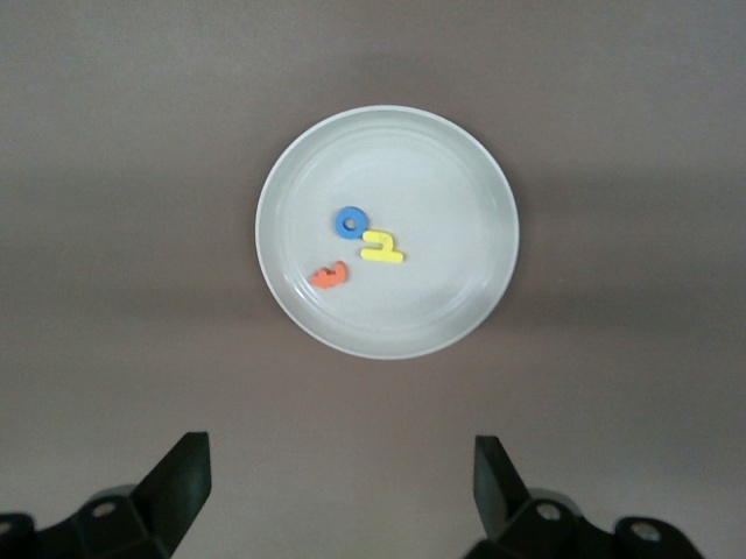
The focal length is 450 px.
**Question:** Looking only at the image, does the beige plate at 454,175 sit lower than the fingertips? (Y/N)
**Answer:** N

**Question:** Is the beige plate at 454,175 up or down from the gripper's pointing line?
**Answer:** up

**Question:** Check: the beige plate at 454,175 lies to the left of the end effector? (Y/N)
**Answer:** N

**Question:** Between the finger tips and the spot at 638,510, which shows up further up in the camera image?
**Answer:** the finger tips

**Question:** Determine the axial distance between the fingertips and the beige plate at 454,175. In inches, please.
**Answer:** 7

